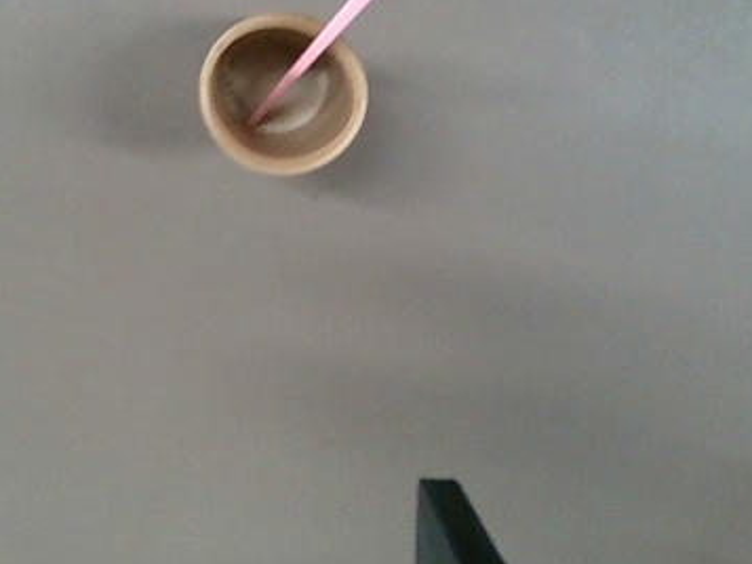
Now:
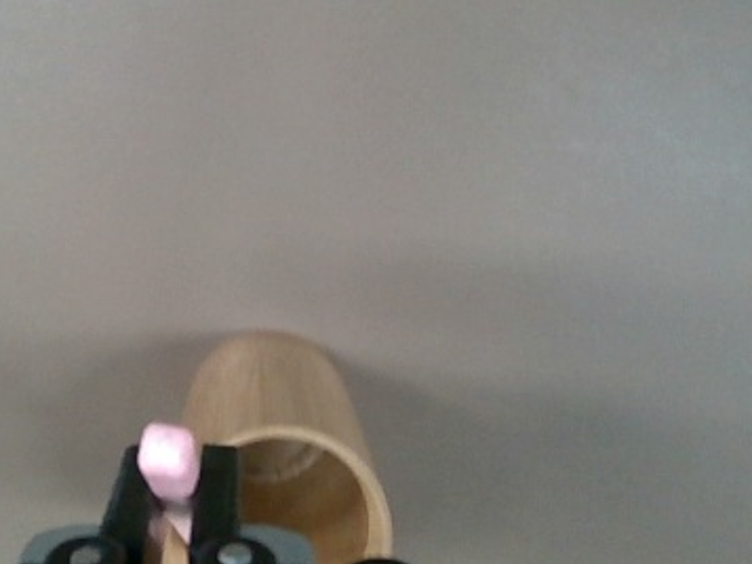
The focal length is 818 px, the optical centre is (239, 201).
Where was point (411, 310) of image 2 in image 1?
[452, 44]
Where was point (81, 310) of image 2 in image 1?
[199, 34]
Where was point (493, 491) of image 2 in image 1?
[505, 192]
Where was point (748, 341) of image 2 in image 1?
[706, 82]
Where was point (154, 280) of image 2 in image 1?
[257, 12]
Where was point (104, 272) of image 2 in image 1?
[219, 4]
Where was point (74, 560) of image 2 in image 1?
on the gripper
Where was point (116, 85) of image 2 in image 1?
out of view
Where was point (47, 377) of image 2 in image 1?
[170, 86]
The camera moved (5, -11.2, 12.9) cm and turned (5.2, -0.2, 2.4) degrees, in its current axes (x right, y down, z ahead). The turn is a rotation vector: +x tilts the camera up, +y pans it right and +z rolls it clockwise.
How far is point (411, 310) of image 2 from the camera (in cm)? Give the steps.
In image 1: (452, 44)
Lens distortion: small
With the camera's turn undone = (452, 44) rotated by (-5.2, 0.2, -2.4) degrees = (447, 111)
Disparity in y = 111 - 310 = -199 px
Pixels from centre = 111 - 201 = -90 px
Depth = (focal length · move down - pixels from centre · move ahead) / disparity = (818 · (-11.2) - (-90) · 12.9) / (-199) = (-9161.6 - (-1161)) / (-199) = -8000.6 / (-199) = 40.2 cm
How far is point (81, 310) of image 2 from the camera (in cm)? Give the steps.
In image 1: (199, 34)
Lens distortion: small
With the camera's turn undone = (199, 34) rotated by (-5.2, 0.2, -2.4) degrees = (197, 112)
Disparity in y = 112 - 310 = -198 px
Pixels from centre = 112 - 201 = -89 px
Depth = (focal length · move down - pixels from centre · move ahead) / disparity = (818 · (-11.2) - (-89) · 12.9) / (-198) = (-9161.6 - (-1148.1)) / (-198) = -8013.5 / (-198) = 40.5 cm
